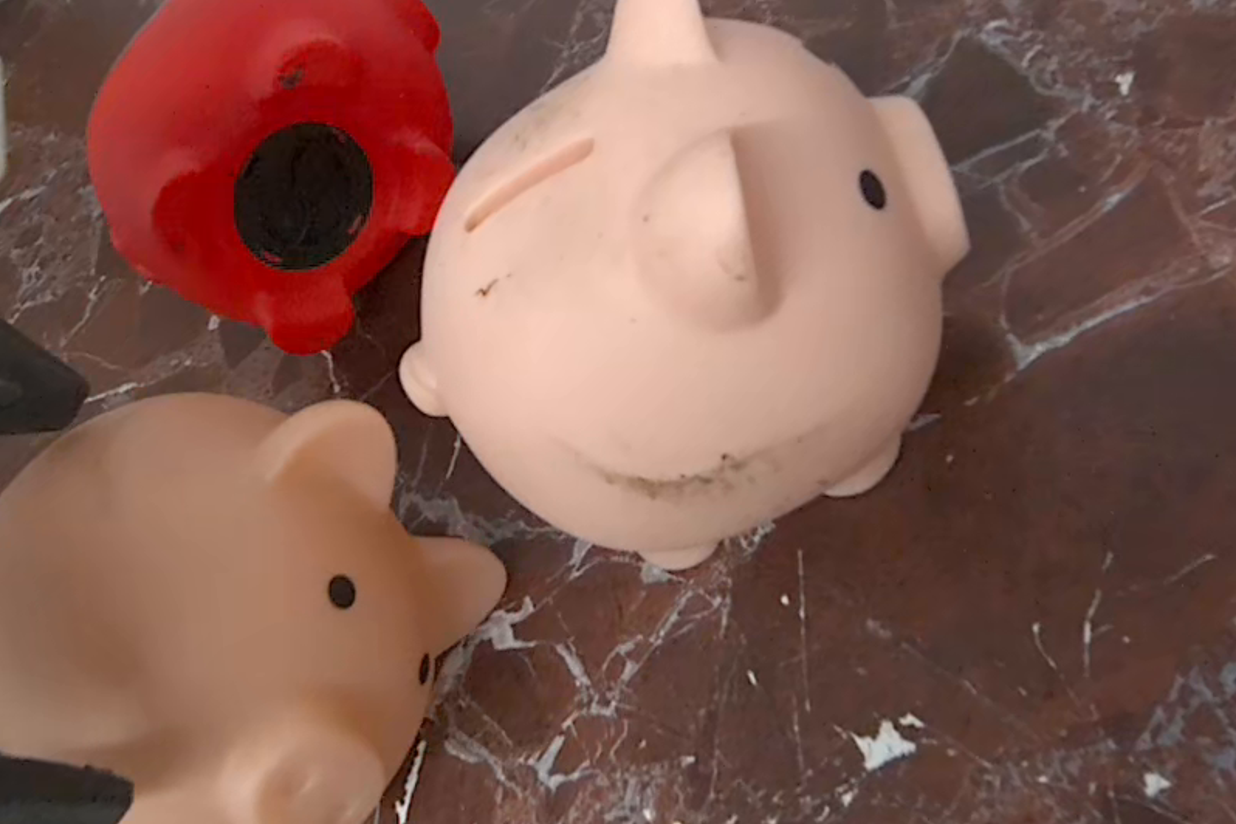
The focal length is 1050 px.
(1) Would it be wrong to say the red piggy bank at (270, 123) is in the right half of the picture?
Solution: yes
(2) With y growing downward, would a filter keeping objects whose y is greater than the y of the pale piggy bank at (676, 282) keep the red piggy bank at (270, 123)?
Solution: no
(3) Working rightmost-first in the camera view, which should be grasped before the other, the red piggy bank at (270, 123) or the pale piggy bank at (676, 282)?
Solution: the pale piggy bank
